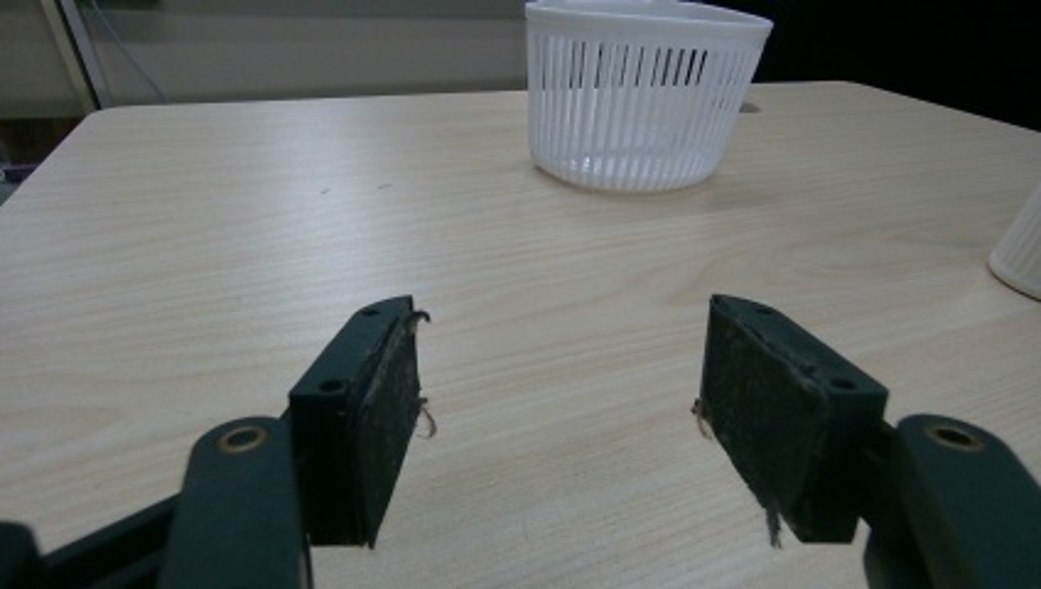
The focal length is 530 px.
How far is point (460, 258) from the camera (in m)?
0.251
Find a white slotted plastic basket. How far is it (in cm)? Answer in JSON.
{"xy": [642, 65], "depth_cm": 27.3}
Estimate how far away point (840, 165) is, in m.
0.399
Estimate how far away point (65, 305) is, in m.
0.204
